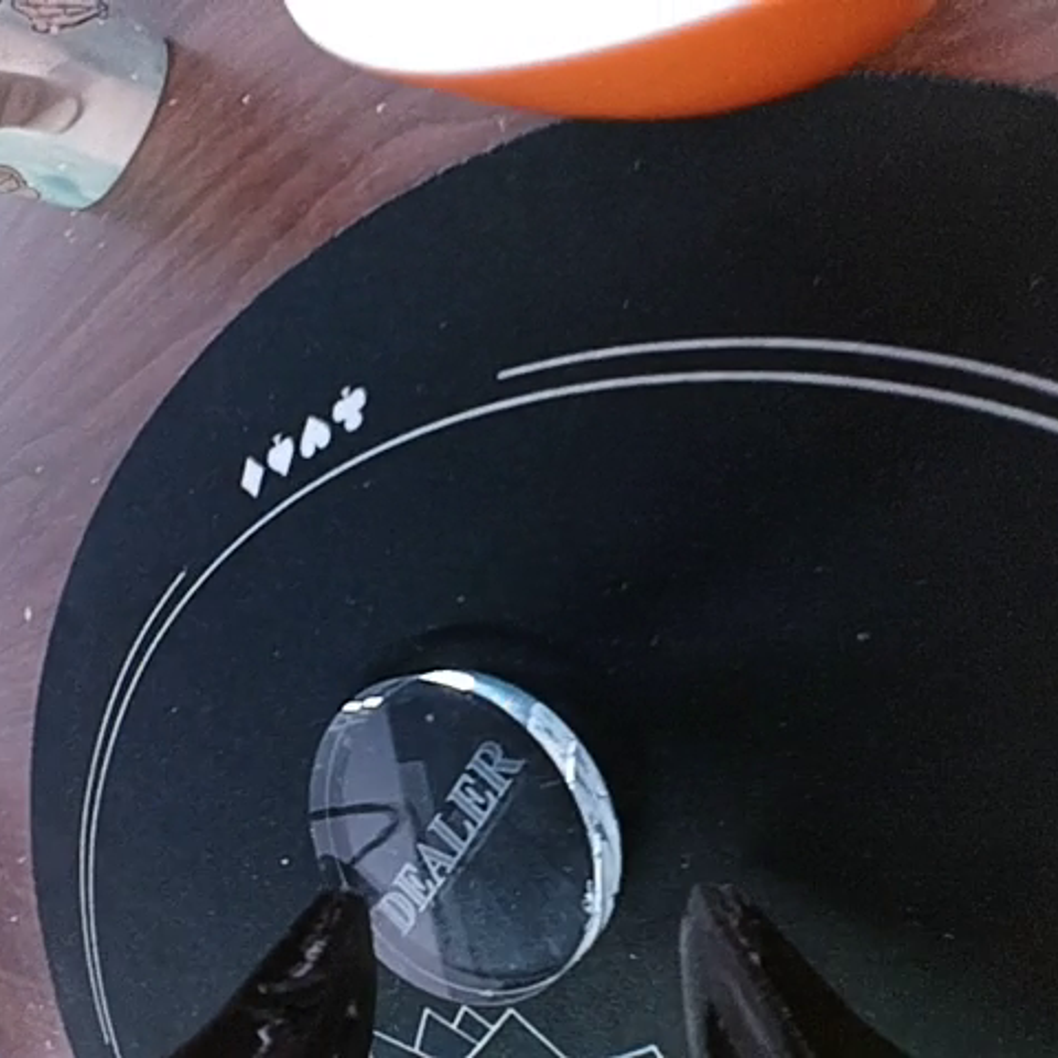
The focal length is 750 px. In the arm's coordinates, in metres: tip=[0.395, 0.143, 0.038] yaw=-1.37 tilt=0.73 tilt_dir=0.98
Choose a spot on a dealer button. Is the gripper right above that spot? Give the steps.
Dealer button: pixel (463, 847)
Going straight down, the gripper lands at: (591, 879)
Offset right in the image ≈ -0.023 m
Offset up in the image ≈ 0.003 m
Image right, in the arm's axes = (cos(yaw), sin(yaw)) = (cos(-1.37), sin(-1.37)) = (0.199, -0.980)
Image up, in the arm's axes = (-sin(yaw), cos(yaw)) = (0.980, 0.199)
Move = offset right * image right + offset up * image up = -0.023 * (0.199, -0.980) + 0.003 * (0.980, 0.199) = (-0.002, 0.023) m
New position = tip + move = (0.395, 0.143) + (-0.002, 0.023) = (0.393, 0.166) m
Distance to move = sqrt((-0.002)^2 + 0.023^2) = 0.023 m
Lined up (within 0.02 m)? 0.023 >= 0.02, so no
